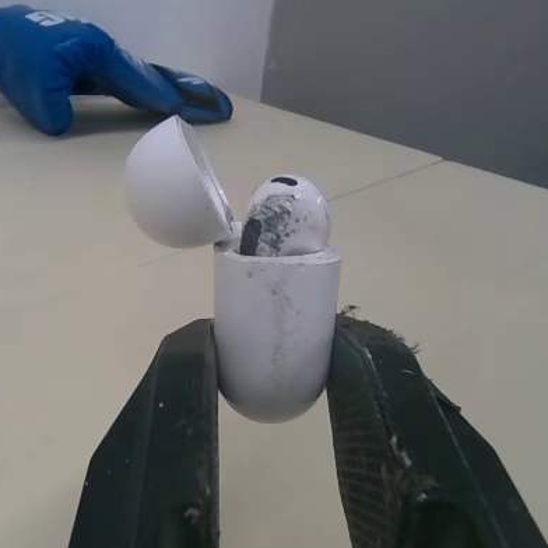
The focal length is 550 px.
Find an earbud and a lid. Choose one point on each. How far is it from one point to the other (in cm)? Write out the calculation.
Earbud: pixel (287, 220), depth ≈ 8.3 cm
Lid: pixel (175, 195), depth ≈ 8.2 cm
Offset in the image plane ≈ 1.7 cm
Depth offset = 8.3 − 8.2 = 0.1 cm
Straight-line distance = √(offset in the image plane² + depth offset²) = √(1.7² + 0.1²) = 1.7 cm
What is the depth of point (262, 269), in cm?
7.9
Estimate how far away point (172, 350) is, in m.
0.080
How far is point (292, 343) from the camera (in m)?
0.082
